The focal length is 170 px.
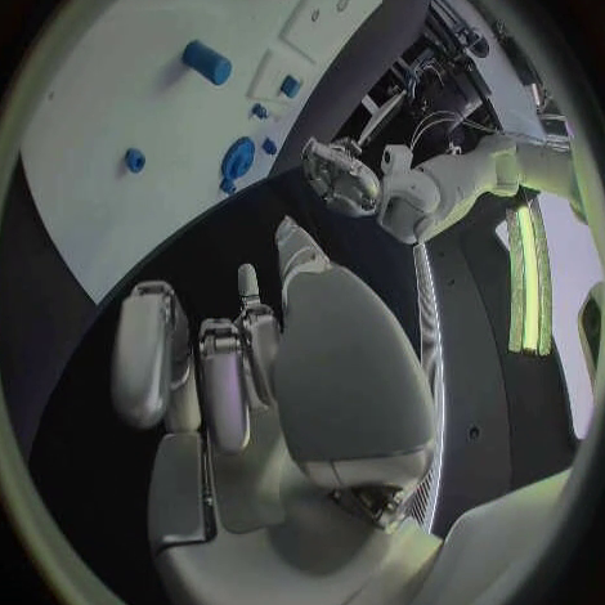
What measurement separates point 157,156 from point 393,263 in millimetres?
1849

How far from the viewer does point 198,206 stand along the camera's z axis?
23.1 centimetres

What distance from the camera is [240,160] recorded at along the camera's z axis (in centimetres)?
21.5

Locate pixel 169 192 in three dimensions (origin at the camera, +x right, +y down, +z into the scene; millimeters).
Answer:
(-155, -105, 153)

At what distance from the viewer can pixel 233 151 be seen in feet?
0.641

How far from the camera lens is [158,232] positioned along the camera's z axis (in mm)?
180

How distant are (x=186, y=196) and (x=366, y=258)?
1.304 m

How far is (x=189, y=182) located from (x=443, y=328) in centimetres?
198.5

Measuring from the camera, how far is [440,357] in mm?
1285

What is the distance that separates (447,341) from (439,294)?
0.498m

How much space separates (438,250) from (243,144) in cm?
252.7

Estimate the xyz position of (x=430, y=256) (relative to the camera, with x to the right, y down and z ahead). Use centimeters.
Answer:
(170.4, -48.4, 193.7)

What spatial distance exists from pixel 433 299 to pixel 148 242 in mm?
2212

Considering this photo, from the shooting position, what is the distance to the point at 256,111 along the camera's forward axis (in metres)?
0.172

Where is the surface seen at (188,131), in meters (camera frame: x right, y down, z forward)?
(-0.110, -0.135, 0.117)

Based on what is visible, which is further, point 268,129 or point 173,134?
point 268,129

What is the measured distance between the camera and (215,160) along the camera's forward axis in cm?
18.9

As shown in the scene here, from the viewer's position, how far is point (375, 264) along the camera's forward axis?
136.5 cm

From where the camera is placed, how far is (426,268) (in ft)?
6.240
